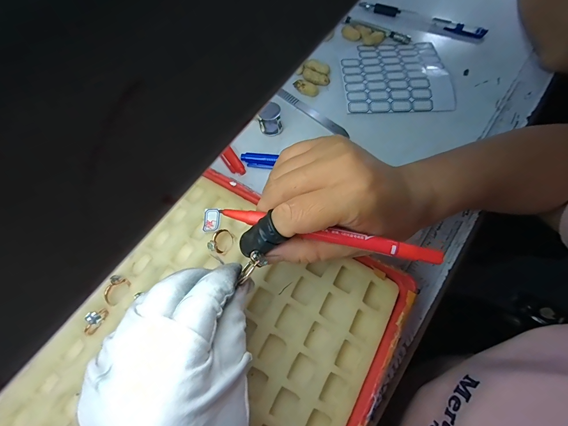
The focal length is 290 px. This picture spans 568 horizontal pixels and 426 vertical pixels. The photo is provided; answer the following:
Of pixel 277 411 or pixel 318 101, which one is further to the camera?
pixel 318 101

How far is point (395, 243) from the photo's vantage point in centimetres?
16.5

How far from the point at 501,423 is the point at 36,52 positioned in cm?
63.9

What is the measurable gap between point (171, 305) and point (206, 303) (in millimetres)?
17

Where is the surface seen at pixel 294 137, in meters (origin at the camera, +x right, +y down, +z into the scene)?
(0.012, -0.081, 0.315)

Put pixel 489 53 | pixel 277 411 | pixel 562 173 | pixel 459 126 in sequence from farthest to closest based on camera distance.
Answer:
pixel 489 53 → pixel 459 126 → pixel 562 173 → pixel 277 411

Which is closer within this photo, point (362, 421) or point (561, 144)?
point (362, 421)

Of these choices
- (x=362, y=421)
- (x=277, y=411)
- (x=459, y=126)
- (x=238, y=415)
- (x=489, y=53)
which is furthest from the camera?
(x=489, y=53)

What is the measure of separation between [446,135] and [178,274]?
298 millimetres

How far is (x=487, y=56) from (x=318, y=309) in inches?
14.13

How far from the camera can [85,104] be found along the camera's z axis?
44.3cm

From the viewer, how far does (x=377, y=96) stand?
321 millimetres

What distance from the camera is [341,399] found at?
20.8cm

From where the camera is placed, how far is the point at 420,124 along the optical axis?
0.315m

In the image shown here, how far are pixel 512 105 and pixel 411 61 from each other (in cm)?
11.9

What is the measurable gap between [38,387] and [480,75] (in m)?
0.514

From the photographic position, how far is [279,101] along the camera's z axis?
12.98 inches

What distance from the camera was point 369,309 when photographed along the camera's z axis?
226 millimetres

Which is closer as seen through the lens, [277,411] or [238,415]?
[238,415]

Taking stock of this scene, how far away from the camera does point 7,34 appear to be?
0.377 metres

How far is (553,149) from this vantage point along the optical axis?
251mm

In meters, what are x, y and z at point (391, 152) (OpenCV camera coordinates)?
(0.114, -0.064, 0.309)

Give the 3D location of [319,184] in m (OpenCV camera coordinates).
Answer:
(0.020, -0.016, 0.163)
